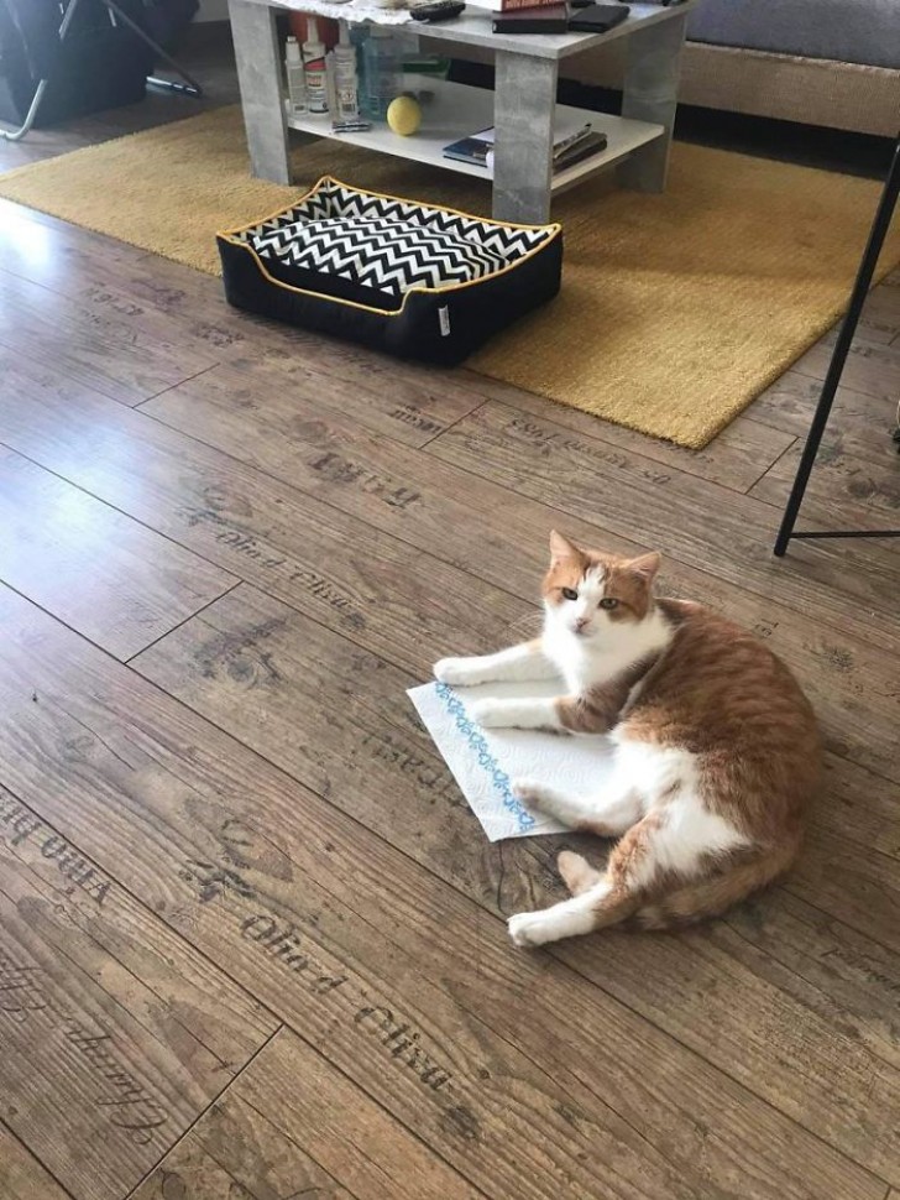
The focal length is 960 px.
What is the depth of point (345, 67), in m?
2.805
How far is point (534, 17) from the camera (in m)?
2.338
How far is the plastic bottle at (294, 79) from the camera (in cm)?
287.9
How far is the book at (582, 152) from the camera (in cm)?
261.5
